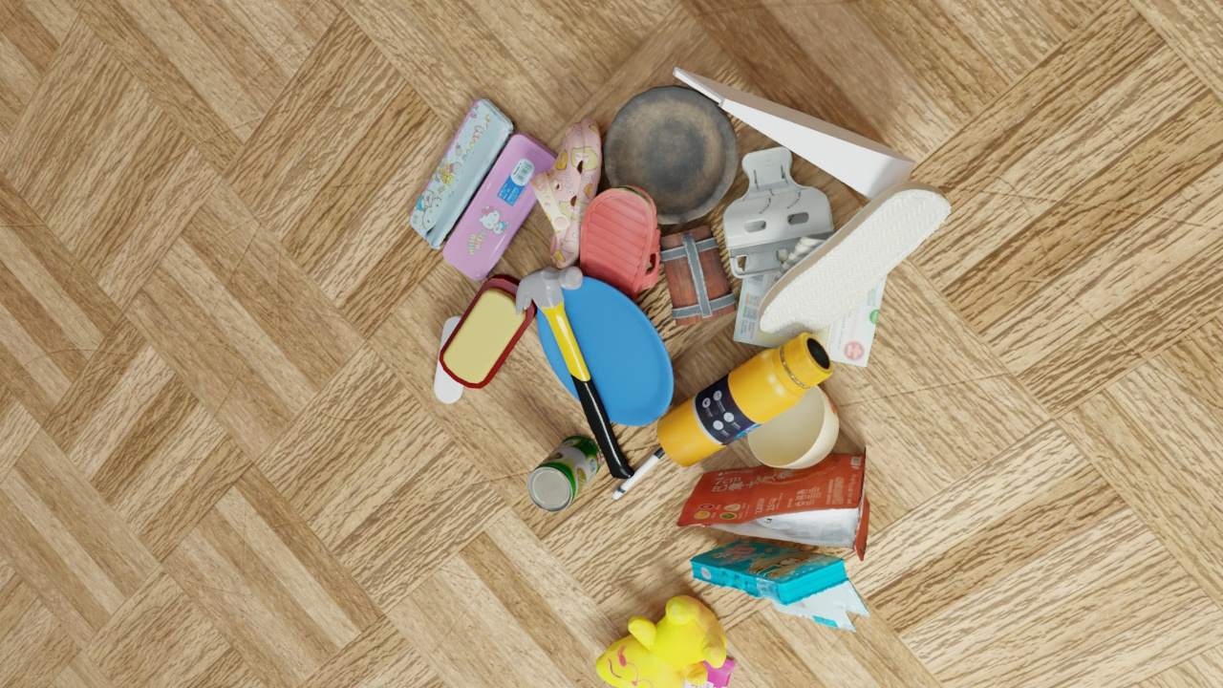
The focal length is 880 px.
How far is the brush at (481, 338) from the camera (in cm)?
122.0
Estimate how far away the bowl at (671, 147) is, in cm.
106.4
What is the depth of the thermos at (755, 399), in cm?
109.0
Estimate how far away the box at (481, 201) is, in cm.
118.3
